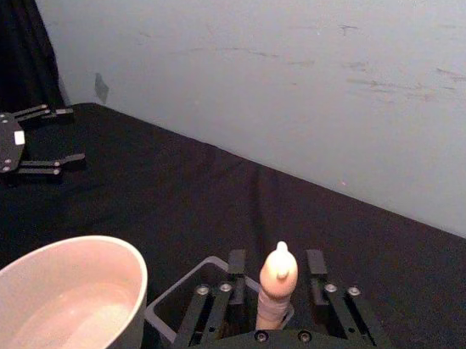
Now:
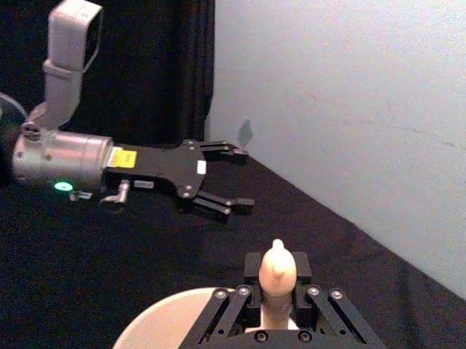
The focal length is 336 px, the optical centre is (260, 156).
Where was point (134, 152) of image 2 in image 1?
out of view
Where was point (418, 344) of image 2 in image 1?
[263, 223]
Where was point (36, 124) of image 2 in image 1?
out of view
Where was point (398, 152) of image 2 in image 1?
[228, 71]
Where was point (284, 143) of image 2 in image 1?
[138, 88]
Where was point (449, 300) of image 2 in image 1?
[290, 183]
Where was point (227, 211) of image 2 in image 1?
[57, 171]
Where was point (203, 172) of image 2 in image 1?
[22, 142]
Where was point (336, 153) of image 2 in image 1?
[183, 86]
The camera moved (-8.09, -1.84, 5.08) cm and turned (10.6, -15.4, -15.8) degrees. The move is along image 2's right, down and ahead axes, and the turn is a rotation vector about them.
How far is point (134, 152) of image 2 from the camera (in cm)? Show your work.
Match in image 1: out of view, so can't triangulate
Depth ≈ 34.4 cm
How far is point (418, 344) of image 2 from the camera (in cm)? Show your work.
Match in image 1: (263, 223)
Lens distortion: small
Corrected for the turn = (263, 223) rotated by (-10.6, 15.4, 15.8) degrees = (328, 305)
Disparity in x = 328 - 418 = -90 px
Pixels from centre = 328 - 260 = 68 px
Depth = (focal length * move right - pixels from centre * move ahead) / disparity = (336 * (-8.09) - 68 * 5.08) / (-90) = (-2718.24 - 345.44) / (-90) = -3063.68 / (-90) = 34.0 cm
